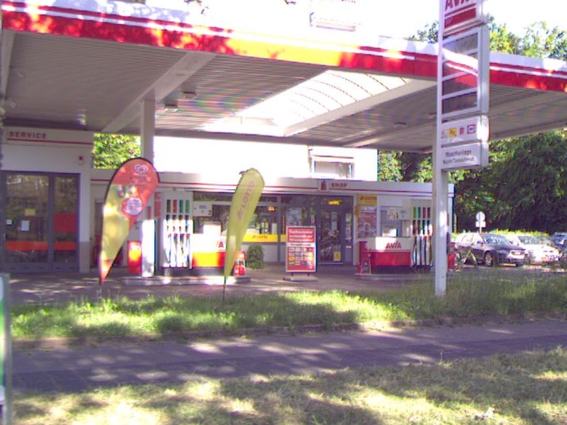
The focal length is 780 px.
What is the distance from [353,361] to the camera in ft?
31.1

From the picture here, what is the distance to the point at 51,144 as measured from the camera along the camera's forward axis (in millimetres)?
25177

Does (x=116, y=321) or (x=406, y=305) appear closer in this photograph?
(x=116, y=321)

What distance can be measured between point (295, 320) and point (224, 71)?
7.47 metres

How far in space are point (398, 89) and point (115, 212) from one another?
9506 mm

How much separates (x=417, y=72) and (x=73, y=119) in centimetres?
1351

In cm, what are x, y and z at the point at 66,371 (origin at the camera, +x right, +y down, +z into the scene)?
(-238, 170, 890)

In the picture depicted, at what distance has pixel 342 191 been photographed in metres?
29.8

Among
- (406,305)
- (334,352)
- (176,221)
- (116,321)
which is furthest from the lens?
(176,221)

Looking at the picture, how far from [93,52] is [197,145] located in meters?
30.8

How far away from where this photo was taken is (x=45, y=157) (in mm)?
25133

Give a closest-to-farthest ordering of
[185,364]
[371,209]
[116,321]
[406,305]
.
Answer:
[185,364] < [116,321] < [406,305] < [371,209]

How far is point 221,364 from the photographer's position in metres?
9.40

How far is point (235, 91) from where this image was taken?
822 inches

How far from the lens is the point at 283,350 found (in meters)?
10.3

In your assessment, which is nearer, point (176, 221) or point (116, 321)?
point (116, 321)

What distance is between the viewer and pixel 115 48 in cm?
1626

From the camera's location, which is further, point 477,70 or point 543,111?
point 543,111

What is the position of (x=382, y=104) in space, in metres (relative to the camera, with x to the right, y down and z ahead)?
(2.91, -3.01, 22.73)

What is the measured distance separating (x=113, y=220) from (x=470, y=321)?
6269mm

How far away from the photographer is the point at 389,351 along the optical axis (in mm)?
10253

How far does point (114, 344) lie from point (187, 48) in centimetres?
665

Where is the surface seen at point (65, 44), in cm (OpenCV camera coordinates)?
(-425, -318, 1595)
